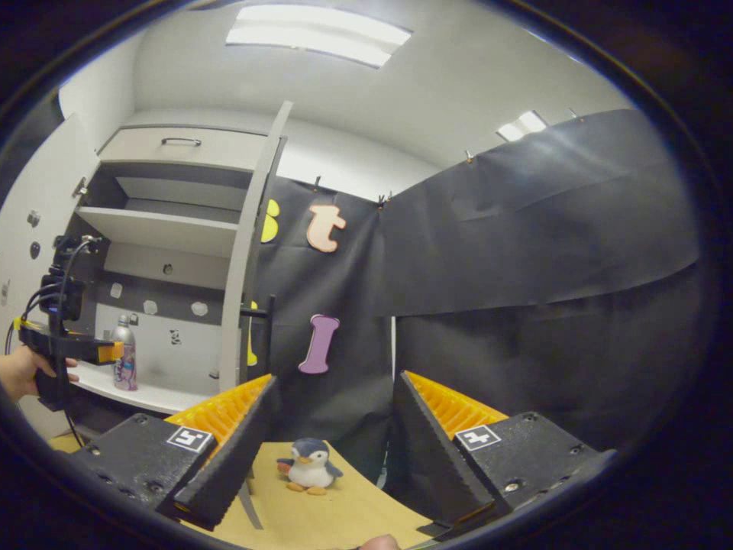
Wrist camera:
nearer the camera? the surface at (389, 430) or the surface at (214, 158)
The surface at (214, 158).
Tell me how far into the scene the surface at (361, 444) sits, measured from the camera.
106.2 centimetres.
Depth of the surface at (305, 99) from the viewer?
125.9 centimetres.
Would you say the surface at (518, 251) or the surface at (376, 211) is farther from the camera?
The surface at (376, 211).
What is the depth value of the surface at (277, 159)?
51.8 centimetres.
